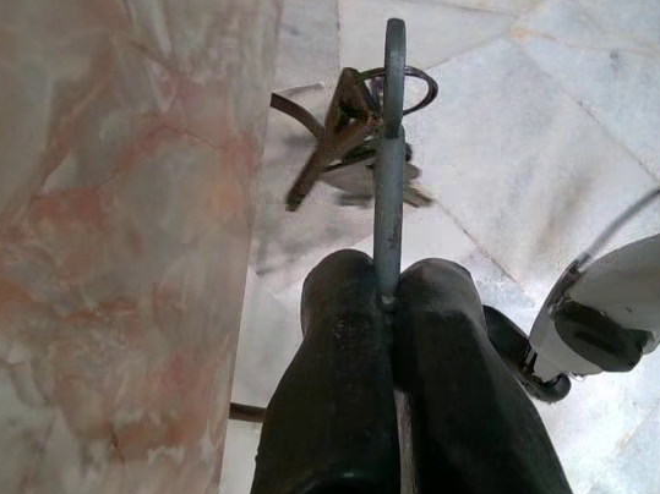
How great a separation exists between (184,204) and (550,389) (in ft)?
1.96

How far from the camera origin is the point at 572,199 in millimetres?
831

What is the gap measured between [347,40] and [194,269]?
64.5 cm

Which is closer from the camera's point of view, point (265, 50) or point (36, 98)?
point (36, 98)

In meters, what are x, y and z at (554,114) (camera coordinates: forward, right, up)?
(0.869, 0.398, 0.236)

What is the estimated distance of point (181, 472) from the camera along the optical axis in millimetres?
433

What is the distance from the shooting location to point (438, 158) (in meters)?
0.85

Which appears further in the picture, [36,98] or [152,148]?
[152,148]

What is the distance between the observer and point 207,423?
491 mm

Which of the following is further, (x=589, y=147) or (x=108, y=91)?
(x=589, y=147)

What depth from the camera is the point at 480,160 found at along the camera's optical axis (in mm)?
851

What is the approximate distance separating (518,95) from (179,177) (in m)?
0.70

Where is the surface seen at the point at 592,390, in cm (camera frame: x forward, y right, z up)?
(75.7, 41.5, -22.8)

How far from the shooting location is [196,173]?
1.375ft

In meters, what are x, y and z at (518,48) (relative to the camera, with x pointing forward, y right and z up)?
(0.901, 0.345, 0.364)

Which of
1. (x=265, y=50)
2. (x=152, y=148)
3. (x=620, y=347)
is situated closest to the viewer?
(x=152, y=148)

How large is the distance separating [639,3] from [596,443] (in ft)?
2.63

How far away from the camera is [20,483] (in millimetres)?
238

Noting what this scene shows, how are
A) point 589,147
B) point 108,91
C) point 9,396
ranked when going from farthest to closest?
1. point 589,147
2. point 108,91
3. point 9,396

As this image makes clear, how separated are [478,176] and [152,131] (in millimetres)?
629

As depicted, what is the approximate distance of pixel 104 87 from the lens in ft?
0.93

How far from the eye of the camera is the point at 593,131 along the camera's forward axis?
0.86 m

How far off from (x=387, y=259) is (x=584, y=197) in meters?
0.86
